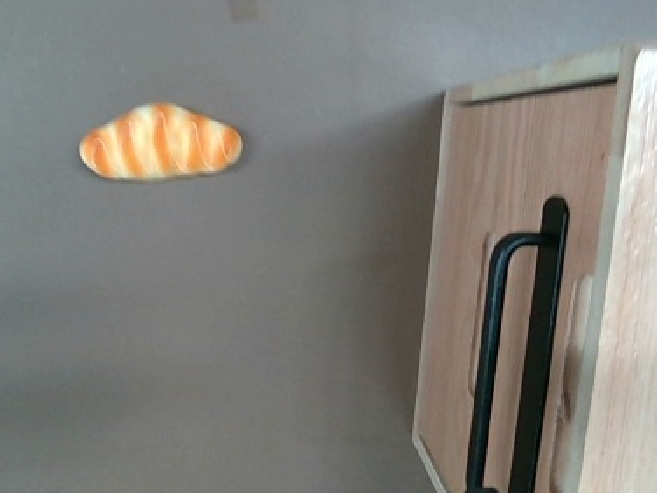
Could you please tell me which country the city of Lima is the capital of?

Peru

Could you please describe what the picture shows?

The picture shows a plain grey surface with an orange and cream bread-shaped object on the left and a light wooden box or cabinet with a black handle on the right.

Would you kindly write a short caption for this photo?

A striped orange and cream bread-like item lies on a grey surface near a wooden box with a black handle.

Give me the range from the camera to the point at 500,280. Give it in m. Digits only.

0.373

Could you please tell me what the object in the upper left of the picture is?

A toy croissant or bread roll

